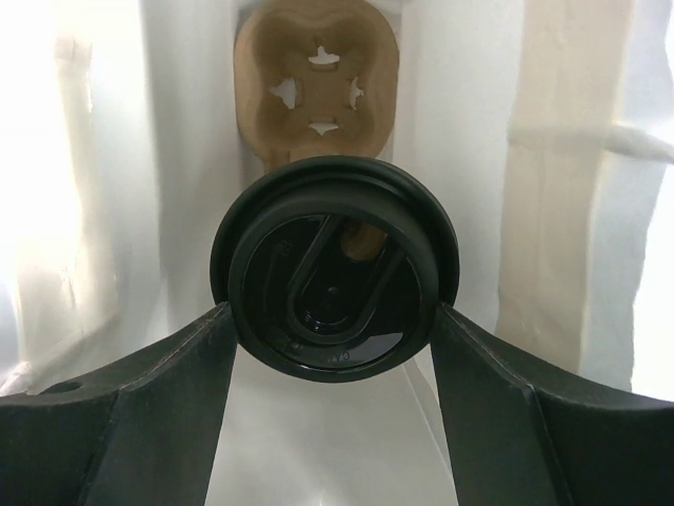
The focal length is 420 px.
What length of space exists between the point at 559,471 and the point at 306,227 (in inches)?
3.75

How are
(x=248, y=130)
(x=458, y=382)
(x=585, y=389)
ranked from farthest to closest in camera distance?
(x=248, y=130) → (x=458, y=382) → (x=585, y=389)

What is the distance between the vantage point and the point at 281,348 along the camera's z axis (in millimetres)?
146

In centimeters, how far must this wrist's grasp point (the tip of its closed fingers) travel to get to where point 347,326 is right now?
0.8

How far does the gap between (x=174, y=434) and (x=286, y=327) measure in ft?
0.206

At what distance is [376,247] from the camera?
0.450 ft

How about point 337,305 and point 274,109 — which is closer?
point 337,305

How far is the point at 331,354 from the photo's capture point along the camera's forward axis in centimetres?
14.8

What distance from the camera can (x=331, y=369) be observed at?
0.490ft

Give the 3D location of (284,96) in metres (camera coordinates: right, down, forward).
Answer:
(-0.034, -0.106, 0.271)

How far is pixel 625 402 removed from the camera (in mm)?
63

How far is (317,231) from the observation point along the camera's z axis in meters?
0.135

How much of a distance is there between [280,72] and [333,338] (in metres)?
0.192

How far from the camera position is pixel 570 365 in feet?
0.361

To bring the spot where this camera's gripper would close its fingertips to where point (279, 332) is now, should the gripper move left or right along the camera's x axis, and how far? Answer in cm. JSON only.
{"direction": "left", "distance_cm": 1.9}

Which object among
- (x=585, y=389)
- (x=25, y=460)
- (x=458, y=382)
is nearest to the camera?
(x=25, y=460)

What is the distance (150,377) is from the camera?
0.079 meters

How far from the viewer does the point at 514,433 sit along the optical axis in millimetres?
73

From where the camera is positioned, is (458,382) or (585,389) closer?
(585,389)

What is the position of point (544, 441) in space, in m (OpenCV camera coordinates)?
(0.032, 0.028, 0.062)

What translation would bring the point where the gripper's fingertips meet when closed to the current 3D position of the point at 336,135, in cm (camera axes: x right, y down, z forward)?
(0.1, -10.1, 12.8)

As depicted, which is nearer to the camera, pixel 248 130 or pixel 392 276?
pixel 392 276

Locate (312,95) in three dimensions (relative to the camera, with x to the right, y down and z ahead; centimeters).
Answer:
(-1.7, -10.8, 27.5)

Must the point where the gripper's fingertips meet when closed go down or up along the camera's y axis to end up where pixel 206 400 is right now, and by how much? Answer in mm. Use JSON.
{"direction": "down", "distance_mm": 18}

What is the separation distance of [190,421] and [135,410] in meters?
0.028

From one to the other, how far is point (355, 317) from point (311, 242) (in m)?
0.030
